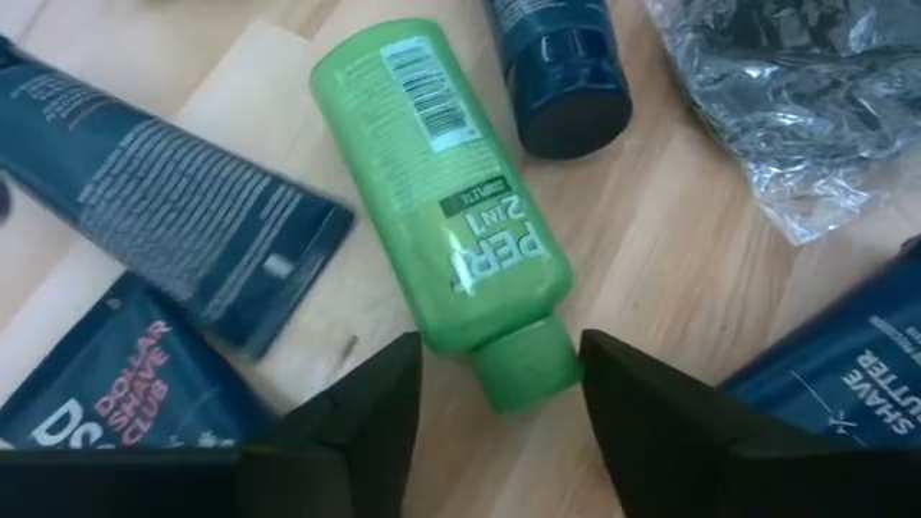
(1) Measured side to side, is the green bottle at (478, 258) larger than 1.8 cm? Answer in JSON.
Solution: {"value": true}
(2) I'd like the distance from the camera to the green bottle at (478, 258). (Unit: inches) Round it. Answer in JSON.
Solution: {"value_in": 4}
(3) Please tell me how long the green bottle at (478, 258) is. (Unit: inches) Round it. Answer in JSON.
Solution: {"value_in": 4}
